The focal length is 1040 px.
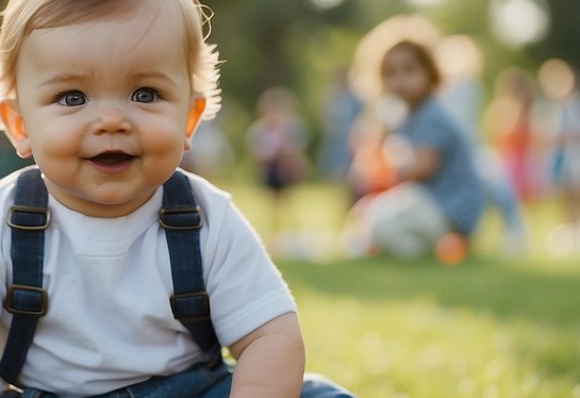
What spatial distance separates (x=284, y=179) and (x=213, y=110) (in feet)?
42.9

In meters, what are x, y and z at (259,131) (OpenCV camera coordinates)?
(-0.50, -1.06, 16.50)

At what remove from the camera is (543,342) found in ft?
16.0

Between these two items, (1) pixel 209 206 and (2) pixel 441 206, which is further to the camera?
(2) pixel 441 206

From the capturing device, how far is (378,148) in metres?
10.4

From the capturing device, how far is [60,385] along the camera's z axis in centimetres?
235

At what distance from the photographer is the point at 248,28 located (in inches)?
1478

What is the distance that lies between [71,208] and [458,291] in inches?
195

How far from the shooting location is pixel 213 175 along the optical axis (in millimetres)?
24219

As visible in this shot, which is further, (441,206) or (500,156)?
(500,156)

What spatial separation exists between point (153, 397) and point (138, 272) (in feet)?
0.95

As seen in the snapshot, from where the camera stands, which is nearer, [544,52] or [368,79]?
[368,79]

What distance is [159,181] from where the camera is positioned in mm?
2302

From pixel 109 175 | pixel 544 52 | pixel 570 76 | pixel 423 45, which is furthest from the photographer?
pixel 544 52

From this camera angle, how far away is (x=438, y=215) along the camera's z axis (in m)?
9.62

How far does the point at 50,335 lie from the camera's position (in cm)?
233

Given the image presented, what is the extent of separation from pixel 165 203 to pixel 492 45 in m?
23.6

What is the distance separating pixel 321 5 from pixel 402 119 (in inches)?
1257

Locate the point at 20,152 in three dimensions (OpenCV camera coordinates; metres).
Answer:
(-0.63, -0.11, 2.41)

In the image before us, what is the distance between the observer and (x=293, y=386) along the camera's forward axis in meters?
2.28

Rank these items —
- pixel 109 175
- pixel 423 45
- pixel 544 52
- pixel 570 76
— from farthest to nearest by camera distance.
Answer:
1. pixel 544 52
2. pixel 570 76
3. pixel 423 45
4. pixel 109 175

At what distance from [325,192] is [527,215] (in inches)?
463

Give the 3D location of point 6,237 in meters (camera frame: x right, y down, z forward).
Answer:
(-0.64, 0.09, 2.31)
